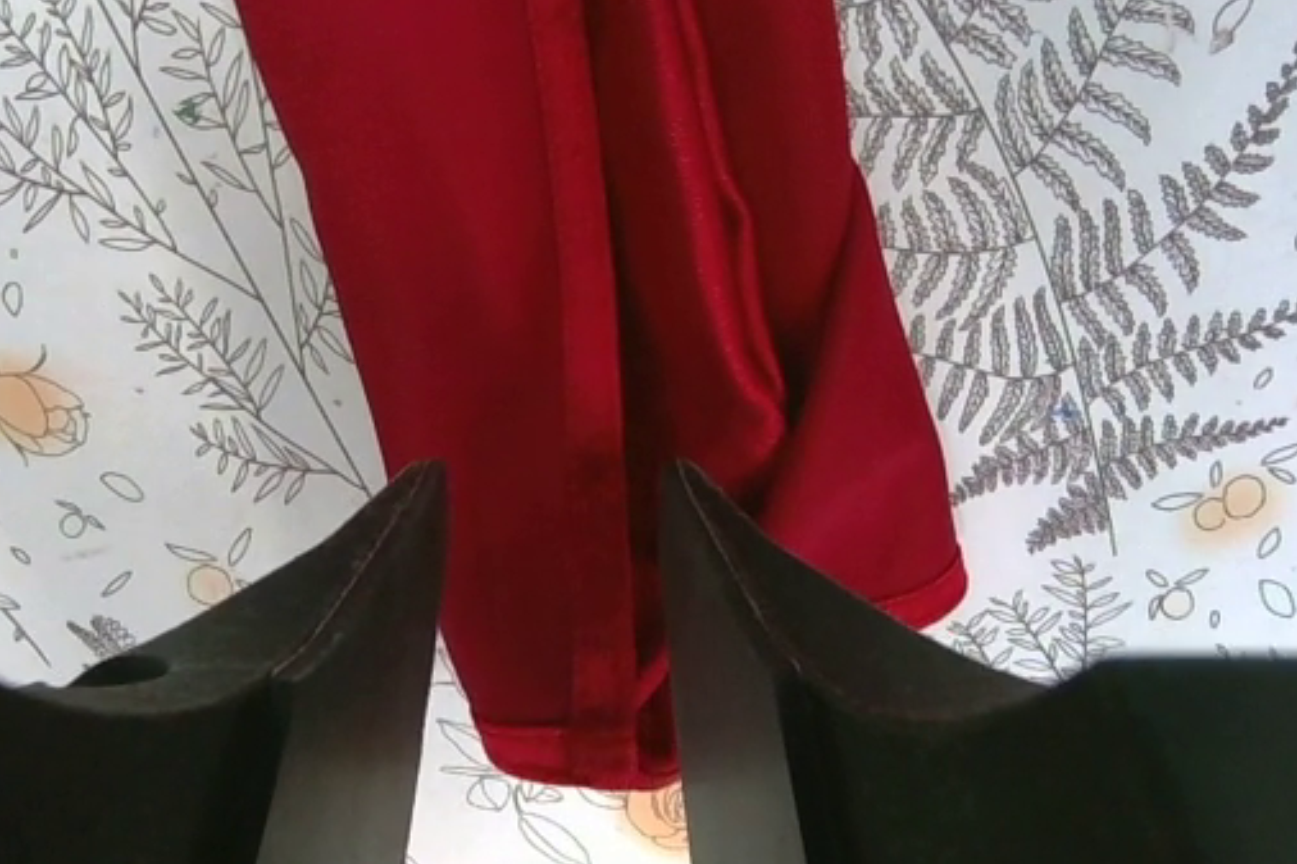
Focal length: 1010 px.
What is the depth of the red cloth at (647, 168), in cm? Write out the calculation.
True span ≈ 8.5 cm
Edge pixels: (337, 277), (842, 100)
Apparent span = √((842 − 337)² + (277 − 100)²) = 535 px
Depth = focal length × true span / apparent span = 1010 × 8.5 / 535 = 16.0 cm
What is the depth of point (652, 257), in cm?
15.6
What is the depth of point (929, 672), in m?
0.07
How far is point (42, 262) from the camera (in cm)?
17.4
